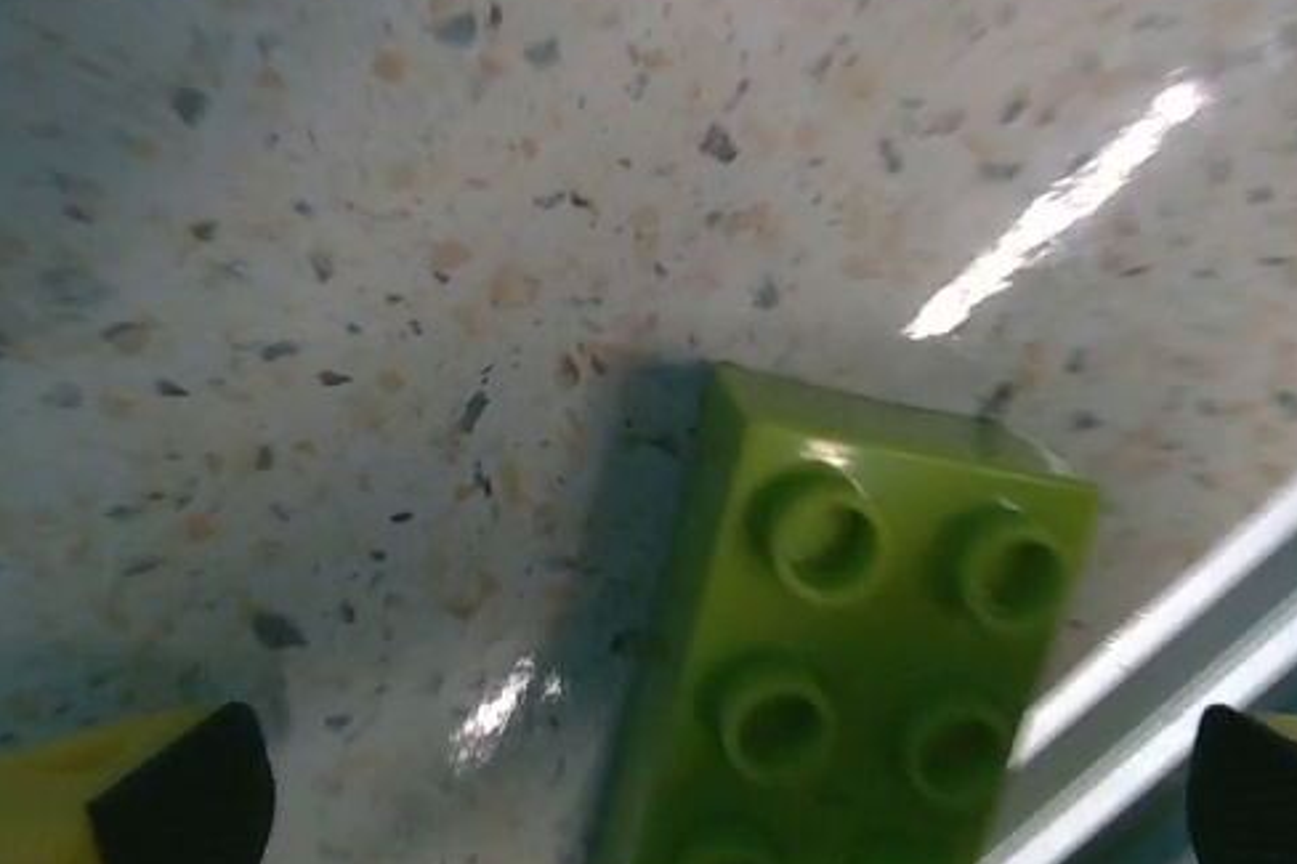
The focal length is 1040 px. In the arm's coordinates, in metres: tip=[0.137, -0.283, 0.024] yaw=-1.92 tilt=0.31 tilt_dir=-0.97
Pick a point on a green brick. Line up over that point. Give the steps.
Green brick: at (878, 556)
Where the gripper would land: (728, 764)
Gap right in the picture ≈ 0.011 m
Gap up in the picture ≈ 0.023 m
Picture right, in the arm's axes = (cos(yaw), sin(yaw)) = (cos(-1.92), sin(-1.92)) = (-0.342, -0.940)
Picture up, in the arm's axes = (-sin(yaw), cos(yaw)) = (0.940, -0.342)
Move = gap right * picture right + gap up * picture up = 0.011 * (-0.342, -0.940) + 0.023 * (0.940, -0.342) = (0.018, -0.018) m
New position = tip + move = (0.137, -0.283) + (0.018, -0.018) = (0.155, -0.301) m
Distance to move = sqrt(0.018^2 + (-0.018)^2) = 0.025 m
Lined up before the move (within 0.02 m)? 0.025 >= 0.02, so no
